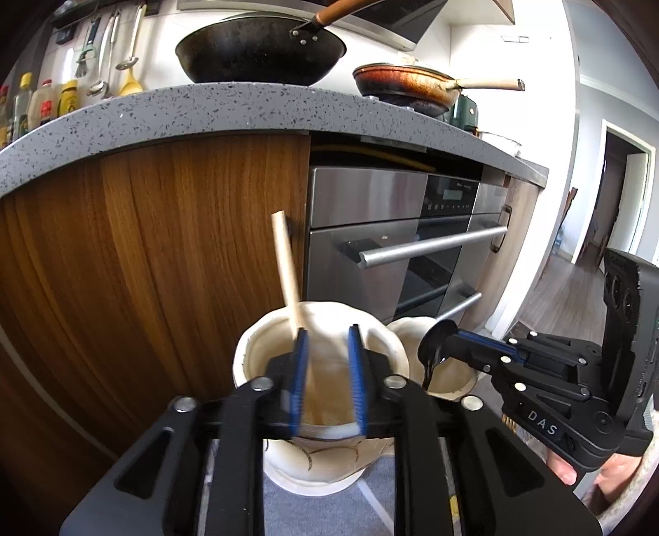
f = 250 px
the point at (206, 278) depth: 26 cm.
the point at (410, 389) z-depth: 8 cm.
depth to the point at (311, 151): 28 cm.
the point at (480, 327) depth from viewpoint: 106 cm.
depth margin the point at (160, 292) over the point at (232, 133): 4 cm.
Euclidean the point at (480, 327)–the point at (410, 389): 123 cm.
